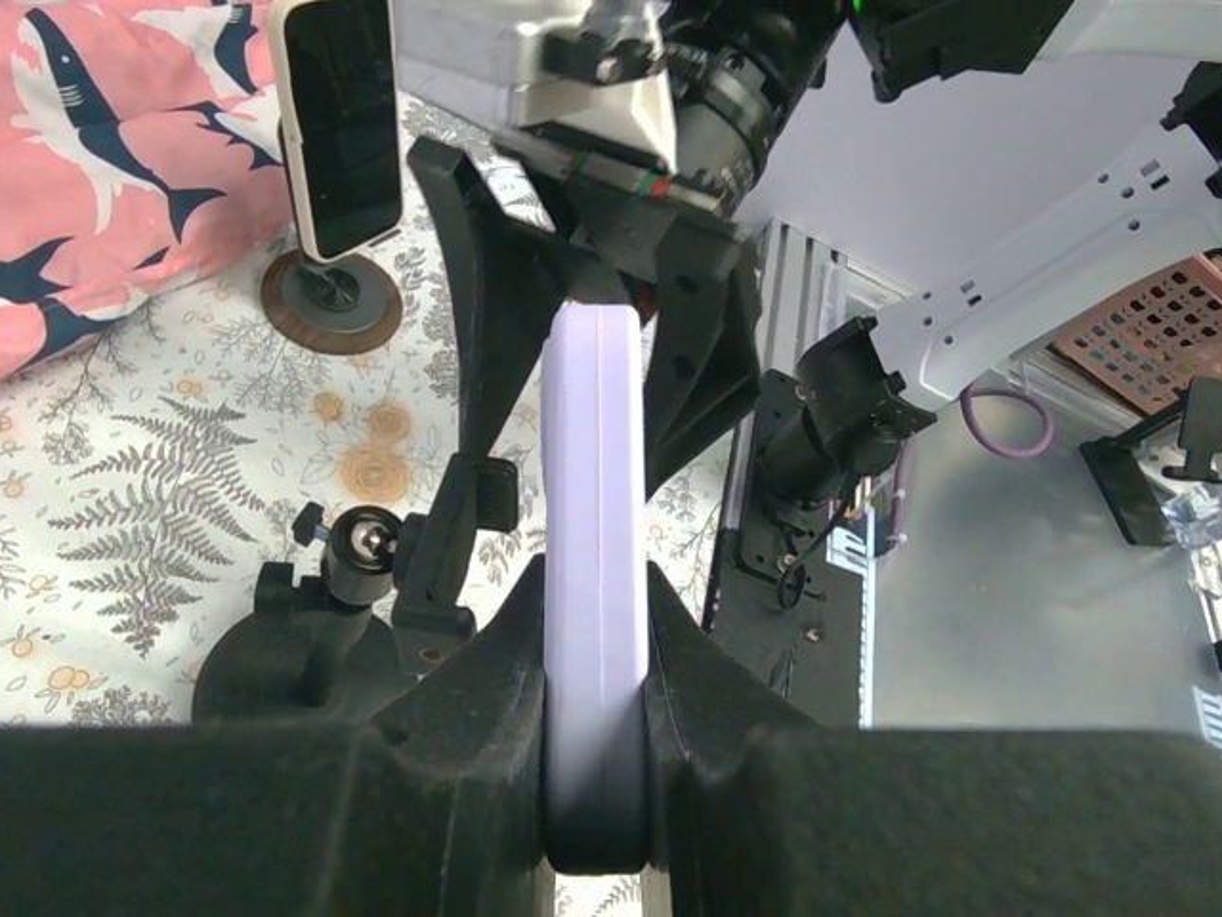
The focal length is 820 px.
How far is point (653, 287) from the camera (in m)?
0.293
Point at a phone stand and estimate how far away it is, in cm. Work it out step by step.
Pixel: (331, 304)
Opposite edges: (263, 299), (402, 308)
Span in the image = sqrt((402 - 263)^2 + (308 - 299)^2) = 139 px
True span: about 9.2 cm
Distance from the camera = focal length * true span / span in the image = 820 * 9.2 / 139 = 54.3 cm
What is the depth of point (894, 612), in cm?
62.5
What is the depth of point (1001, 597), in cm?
68.1
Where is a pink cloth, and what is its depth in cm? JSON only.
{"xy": [44, 142], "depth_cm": 47.3}
